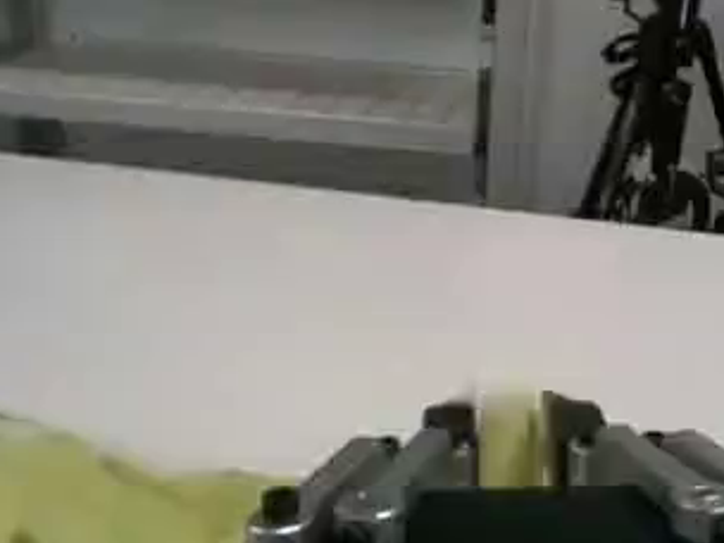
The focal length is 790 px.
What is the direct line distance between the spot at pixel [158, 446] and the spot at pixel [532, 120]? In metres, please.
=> 1.289 metres.
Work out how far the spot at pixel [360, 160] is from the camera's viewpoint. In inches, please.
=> 59.6 inches.
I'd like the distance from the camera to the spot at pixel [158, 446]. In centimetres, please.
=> 36.2 centimetres.
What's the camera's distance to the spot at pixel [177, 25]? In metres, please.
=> 1.546 metres.
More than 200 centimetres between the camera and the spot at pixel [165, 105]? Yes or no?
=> No.
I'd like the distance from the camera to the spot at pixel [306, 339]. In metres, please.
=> 0.444 metres.
